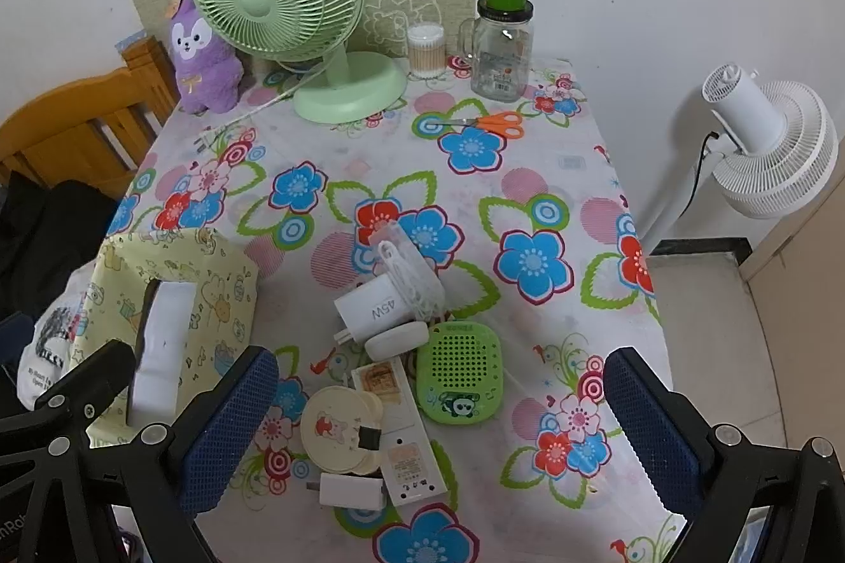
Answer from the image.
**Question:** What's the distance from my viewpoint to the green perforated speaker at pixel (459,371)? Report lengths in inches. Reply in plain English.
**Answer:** From the lens, the green perforated speaker at pixel (459,371) is about 12.6 in away.

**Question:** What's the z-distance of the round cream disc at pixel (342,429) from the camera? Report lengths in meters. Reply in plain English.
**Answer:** Seen from the camera, the round cream disc at pixel (342,429) lies at a depth of 0.280 m.

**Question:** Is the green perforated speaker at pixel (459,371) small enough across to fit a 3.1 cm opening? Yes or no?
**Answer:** No.

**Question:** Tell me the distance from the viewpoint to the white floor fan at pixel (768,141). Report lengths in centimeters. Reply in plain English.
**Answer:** The white floor fan at pixel (768,141) is at a depth of 48.3 cm.

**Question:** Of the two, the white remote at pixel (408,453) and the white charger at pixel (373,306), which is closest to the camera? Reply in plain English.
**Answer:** Depth-wise, of the white remote at pixel (408,453) and the white charger at pixel (373,306), the nearer is the white remote.

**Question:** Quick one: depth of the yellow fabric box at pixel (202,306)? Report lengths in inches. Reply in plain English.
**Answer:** The distance from the camera to the yellow fabric box at pixel (202,306) is 10.4 in.

